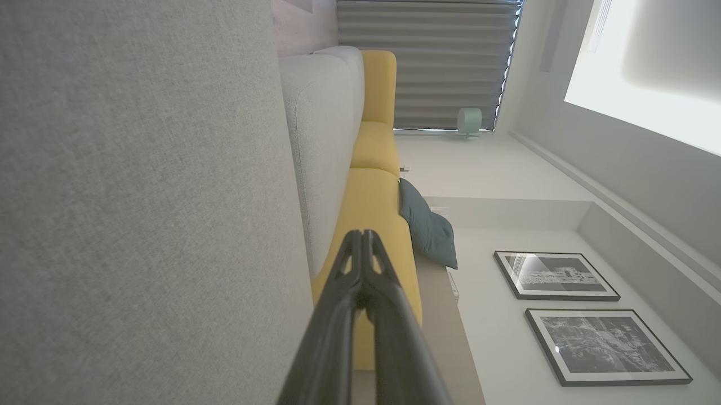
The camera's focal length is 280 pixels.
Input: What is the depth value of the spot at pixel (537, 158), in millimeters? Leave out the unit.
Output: 2859
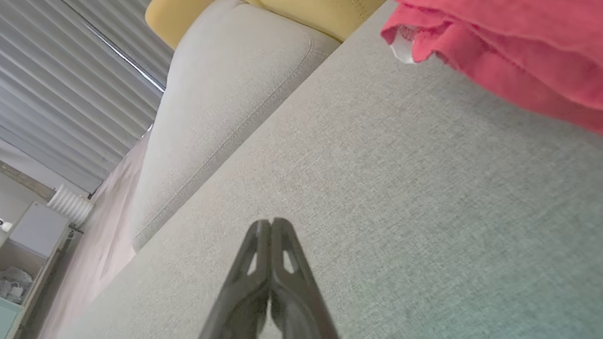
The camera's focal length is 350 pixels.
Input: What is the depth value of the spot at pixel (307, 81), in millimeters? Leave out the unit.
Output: 395
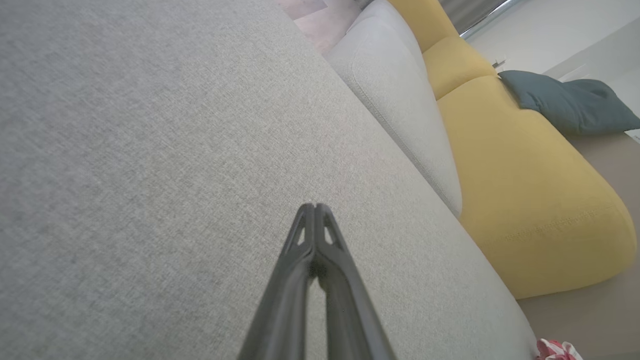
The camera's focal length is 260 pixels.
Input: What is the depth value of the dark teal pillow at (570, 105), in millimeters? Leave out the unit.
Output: 1012
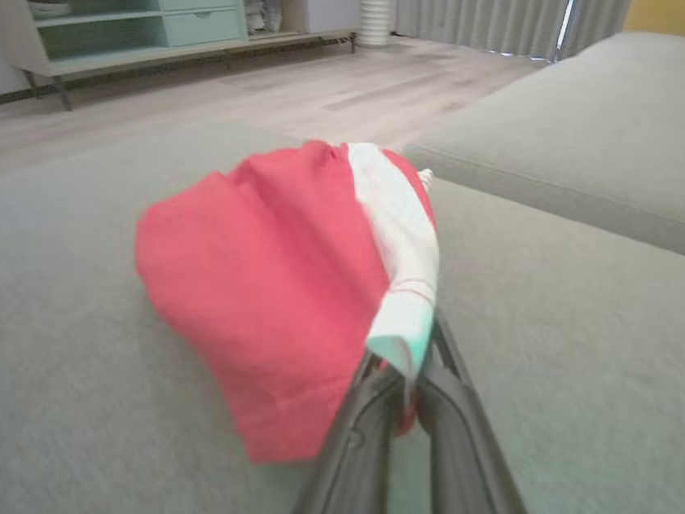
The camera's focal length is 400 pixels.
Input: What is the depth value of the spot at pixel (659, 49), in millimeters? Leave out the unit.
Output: 1399
